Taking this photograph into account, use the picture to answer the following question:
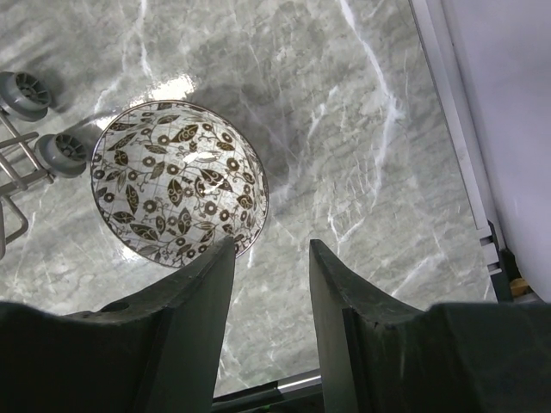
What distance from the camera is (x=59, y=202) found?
293 millimetres

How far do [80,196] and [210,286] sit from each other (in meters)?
0.243

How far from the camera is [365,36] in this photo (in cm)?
22.7

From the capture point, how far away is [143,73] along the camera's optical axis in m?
0.246

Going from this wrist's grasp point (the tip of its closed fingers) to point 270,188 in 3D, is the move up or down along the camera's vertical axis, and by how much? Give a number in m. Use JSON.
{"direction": "up", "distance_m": 0.031}

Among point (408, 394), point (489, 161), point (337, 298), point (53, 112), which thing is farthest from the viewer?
point (489, 161)

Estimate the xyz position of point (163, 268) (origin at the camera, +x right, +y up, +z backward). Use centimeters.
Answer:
(-11.0, -6.0, -31.3)

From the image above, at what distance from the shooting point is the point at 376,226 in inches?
11.10

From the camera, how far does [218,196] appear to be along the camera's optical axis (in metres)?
0.267

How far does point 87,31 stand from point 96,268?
20.3cm

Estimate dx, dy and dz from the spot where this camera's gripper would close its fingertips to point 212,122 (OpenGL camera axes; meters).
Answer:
(-0.042, 0.075, -0.082)

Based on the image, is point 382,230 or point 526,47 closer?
point 526,47

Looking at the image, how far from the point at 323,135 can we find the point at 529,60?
13.0 centimetres

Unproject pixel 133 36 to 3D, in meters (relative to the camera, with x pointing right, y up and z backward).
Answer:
(-0.105, 0.119, -0.237)

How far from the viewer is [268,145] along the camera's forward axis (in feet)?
0.857

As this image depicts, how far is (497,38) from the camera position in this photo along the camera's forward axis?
20.2 centimetres

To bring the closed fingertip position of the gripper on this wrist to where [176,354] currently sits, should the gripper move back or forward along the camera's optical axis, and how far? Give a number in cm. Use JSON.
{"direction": "back", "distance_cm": 7.6}

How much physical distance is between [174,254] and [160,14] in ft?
0.552

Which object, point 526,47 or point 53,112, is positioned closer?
point 526,47

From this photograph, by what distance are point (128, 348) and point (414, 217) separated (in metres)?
0.261

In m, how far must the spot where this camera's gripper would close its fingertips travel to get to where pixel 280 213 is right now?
0.134

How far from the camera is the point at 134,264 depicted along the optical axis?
1.028 ft

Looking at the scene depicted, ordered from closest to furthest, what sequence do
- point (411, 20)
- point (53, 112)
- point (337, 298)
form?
point (337, 298)
point (411, 20)
point (53, 112)

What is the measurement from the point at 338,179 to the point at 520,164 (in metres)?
0.130

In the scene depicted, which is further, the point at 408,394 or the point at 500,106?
the point at 500,106

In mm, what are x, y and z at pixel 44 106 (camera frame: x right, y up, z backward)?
(-170, 71, -240)

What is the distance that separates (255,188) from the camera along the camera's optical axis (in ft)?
0.793
